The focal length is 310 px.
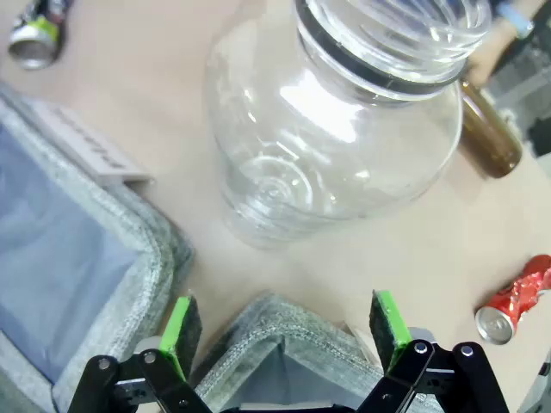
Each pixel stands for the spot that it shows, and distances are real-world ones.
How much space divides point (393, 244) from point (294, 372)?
141 mm

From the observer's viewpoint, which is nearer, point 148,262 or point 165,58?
point 148,262

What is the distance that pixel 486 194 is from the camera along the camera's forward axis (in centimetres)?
29.5

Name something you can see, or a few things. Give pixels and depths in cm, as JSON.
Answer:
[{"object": "red can", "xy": [515, 304], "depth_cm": 24.6}]

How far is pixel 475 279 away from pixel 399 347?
0.821 feet

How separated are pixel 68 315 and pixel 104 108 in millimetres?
183

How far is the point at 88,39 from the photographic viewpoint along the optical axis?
9.82 inches

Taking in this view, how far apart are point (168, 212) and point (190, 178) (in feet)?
0.11

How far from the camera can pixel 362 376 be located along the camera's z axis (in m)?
0.23

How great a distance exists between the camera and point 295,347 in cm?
22.7

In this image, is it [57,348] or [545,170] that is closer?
[57,348]

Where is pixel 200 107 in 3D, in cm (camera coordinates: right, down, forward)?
(-6.6, -9.2, 25.8)

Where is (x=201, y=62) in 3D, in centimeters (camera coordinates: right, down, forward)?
(-6.9, -14.0, 26.4)

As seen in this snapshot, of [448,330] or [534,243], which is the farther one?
[534,243]

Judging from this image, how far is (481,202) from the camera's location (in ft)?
0.96

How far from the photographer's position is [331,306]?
25.4cm

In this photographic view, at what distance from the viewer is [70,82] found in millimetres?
242

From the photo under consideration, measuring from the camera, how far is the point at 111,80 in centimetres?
24.8
